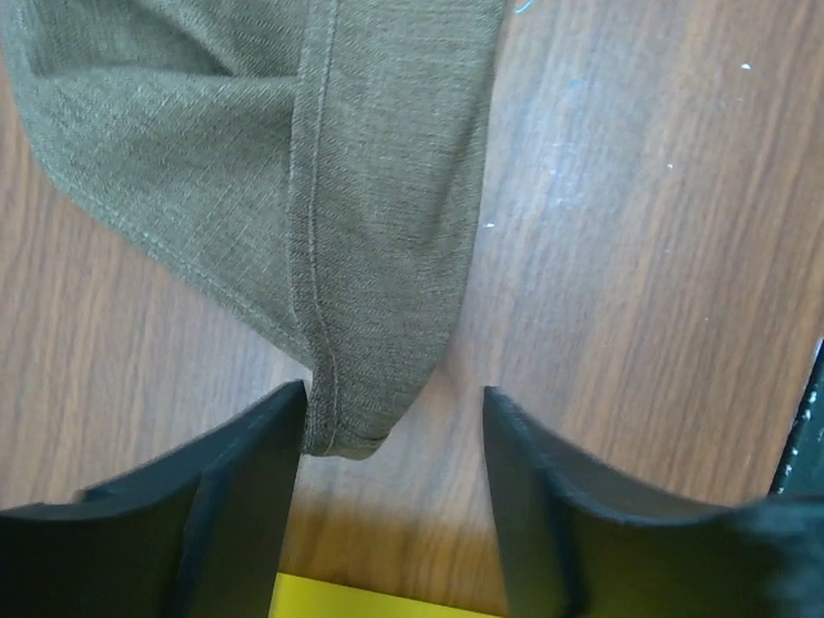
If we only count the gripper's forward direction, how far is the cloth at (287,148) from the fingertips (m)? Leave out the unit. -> 0.097
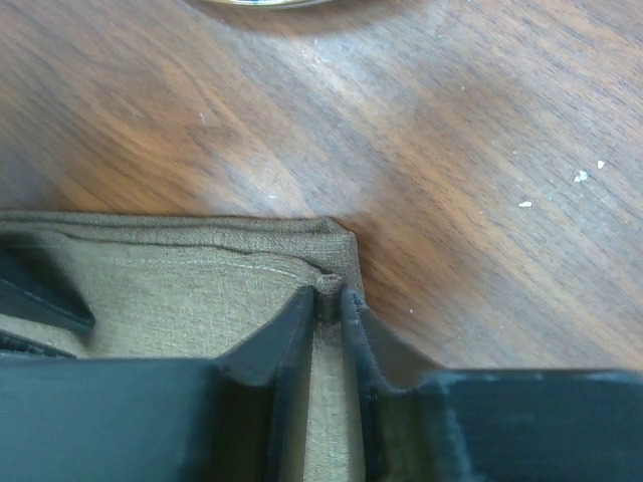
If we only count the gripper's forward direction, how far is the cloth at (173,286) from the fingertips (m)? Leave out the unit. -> 0.025
